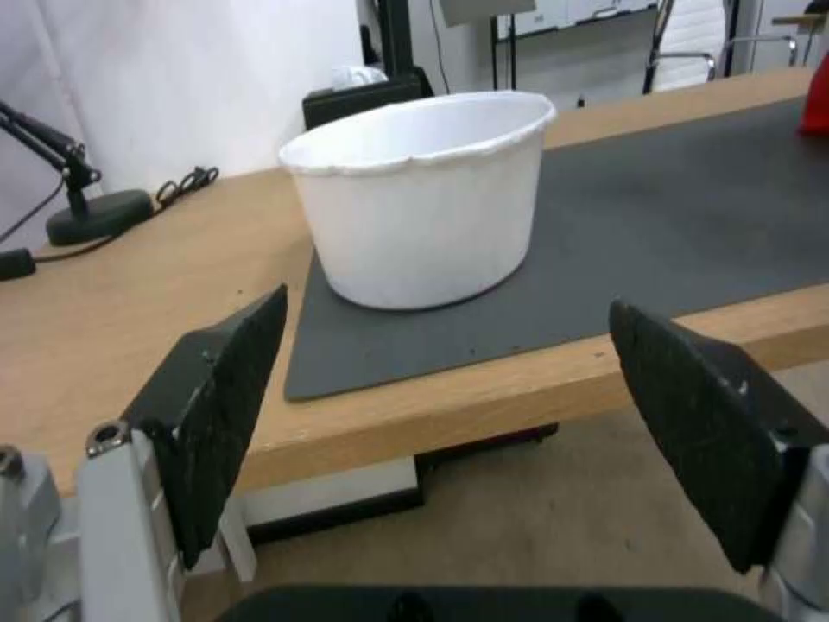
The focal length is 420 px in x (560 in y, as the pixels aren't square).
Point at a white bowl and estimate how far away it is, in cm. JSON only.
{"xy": [415, 188], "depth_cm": 26.7}
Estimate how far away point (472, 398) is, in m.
0.244
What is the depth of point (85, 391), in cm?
30.8
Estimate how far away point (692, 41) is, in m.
2.281
